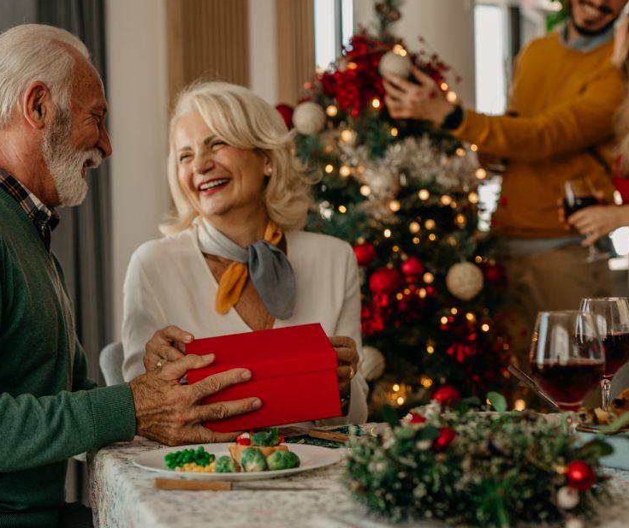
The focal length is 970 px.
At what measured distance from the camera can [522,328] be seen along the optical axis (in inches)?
151

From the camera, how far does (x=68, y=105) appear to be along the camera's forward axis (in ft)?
5.75

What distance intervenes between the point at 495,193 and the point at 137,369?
87.9 inches

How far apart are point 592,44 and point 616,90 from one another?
255 millimetres

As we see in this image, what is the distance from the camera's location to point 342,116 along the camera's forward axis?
3.69 m

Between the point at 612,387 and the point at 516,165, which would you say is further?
the point at 516,165

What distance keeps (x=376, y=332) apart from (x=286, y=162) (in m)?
1.37

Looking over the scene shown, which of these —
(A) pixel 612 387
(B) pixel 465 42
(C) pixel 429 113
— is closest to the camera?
(A) pixel 612 387

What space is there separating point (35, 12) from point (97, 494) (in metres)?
2.84

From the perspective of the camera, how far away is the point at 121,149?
4231 mm

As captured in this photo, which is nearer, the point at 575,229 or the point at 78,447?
the point at 78,447

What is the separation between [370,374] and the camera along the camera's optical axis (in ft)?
11.4

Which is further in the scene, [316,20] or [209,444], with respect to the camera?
[316,20]

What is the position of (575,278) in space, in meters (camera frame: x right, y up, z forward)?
(0.99, -0.06, 3.70)

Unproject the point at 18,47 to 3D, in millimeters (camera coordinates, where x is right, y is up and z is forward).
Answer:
(-517, 378, 1706)

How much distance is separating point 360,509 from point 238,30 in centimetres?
375

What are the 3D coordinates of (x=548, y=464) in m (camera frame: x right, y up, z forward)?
(0.23, -0.20, 0.95)

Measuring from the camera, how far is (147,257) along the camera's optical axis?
213 centimetres

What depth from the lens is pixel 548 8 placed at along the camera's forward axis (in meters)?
6.33

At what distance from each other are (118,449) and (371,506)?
573 mm

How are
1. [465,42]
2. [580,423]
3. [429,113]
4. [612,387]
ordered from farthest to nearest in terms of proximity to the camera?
[465,42] > [429,113] > [612,387] > [580,423]

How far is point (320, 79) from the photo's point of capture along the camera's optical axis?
375cm

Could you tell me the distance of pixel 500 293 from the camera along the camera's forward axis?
374 cm
